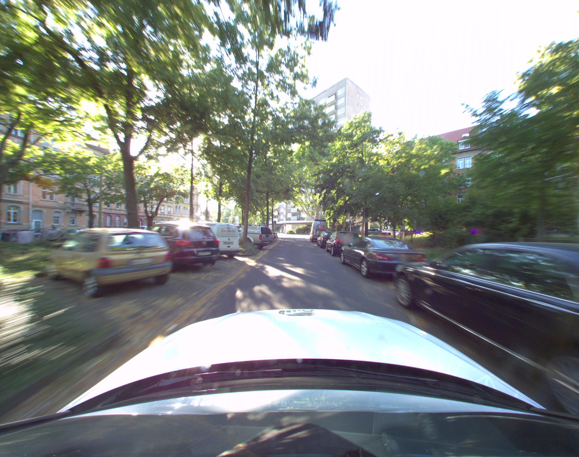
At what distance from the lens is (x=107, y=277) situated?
4483 millimetres

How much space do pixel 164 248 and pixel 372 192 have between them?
10.8 meters

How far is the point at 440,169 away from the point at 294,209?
195 feet

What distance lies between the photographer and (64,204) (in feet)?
111

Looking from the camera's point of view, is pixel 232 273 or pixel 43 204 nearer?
pixel 232 273

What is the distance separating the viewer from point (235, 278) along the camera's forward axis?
263 inches

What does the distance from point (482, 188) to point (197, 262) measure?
9.52 m

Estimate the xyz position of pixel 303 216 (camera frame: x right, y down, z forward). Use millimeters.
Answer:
(3326, -3425, 69557)

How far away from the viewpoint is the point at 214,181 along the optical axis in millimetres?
18350

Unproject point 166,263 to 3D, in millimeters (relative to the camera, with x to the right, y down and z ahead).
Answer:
(-3240, 905, 5529)

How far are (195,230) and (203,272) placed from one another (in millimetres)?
1469

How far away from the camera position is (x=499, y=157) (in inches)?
250

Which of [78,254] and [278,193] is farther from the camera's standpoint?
[278,193]

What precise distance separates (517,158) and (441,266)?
5.31 metres

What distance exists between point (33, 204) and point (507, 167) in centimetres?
4777

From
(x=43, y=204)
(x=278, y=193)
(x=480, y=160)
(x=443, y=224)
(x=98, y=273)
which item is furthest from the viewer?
(x=43, y=204)

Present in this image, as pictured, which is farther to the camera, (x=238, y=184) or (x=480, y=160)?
(x=238, y=184)

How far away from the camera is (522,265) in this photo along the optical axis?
2.28m

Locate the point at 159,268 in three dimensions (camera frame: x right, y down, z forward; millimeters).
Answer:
(-3306, 997, 5342)

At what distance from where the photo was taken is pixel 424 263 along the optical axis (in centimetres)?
348

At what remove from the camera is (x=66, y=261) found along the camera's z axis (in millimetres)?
5206

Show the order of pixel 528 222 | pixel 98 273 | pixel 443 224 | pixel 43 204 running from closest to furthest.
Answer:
pixel 98 273 → pixel 528 222 → pixel 443 224 → pixel 43 204

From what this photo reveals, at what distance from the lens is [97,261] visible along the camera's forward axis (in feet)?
14.6
